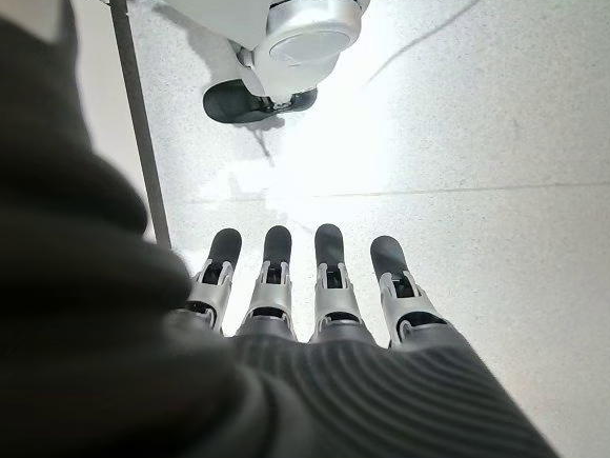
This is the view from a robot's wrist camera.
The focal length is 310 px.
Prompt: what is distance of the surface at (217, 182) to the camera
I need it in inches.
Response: Approx. 22.0 inches

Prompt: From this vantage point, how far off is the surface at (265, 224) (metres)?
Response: Approx. 0.589 metres

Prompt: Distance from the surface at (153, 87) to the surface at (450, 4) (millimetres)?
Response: Approx. 469 millimetres

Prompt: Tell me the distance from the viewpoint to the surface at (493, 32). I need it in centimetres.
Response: Approx. 49.7 centimetres

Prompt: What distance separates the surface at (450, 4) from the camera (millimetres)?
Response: Approx. 485 millimetres

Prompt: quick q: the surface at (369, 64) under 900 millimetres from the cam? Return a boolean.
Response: True

